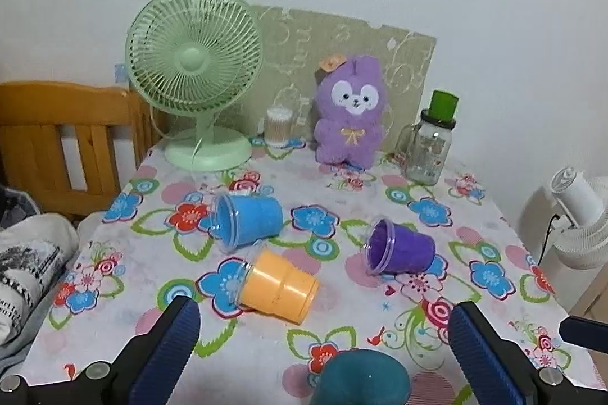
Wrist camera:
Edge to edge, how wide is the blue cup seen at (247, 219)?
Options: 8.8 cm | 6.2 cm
6.2 cm
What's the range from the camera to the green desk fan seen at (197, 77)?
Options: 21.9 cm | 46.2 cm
46.2 cm
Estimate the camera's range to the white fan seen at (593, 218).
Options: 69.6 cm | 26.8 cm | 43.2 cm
69.6 cm
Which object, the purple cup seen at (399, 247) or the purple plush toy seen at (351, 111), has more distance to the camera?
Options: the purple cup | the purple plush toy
the purple plush toy
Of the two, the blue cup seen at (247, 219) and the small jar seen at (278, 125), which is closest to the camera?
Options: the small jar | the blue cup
the blue cup
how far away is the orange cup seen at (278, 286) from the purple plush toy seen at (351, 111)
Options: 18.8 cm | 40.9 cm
40.9 cm
